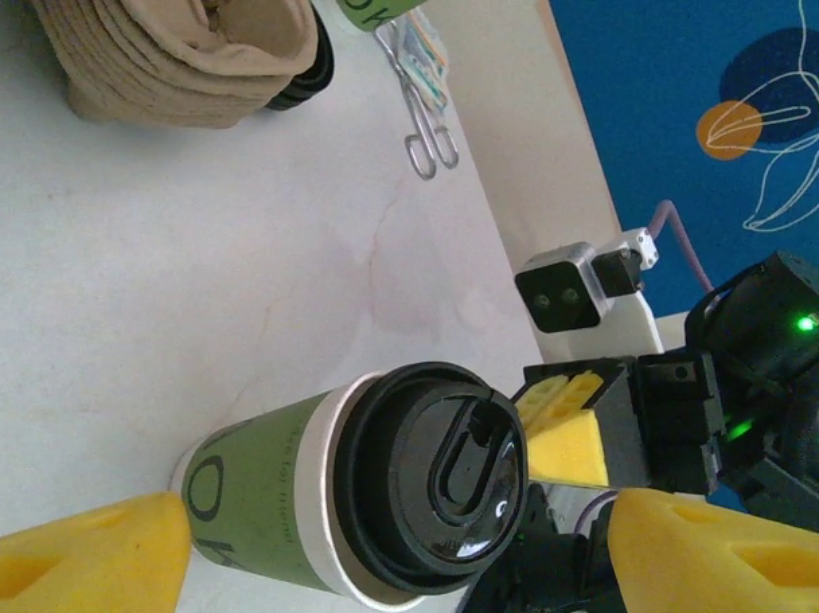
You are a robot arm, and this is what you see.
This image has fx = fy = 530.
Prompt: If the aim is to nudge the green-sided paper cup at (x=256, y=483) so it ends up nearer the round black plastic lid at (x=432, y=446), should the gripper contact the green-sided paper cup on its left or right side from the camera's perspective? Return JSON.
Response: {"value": "left"}

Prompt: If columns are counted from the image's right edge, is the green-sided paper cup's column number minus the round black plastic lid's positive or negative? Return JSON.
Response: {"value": "positive"}

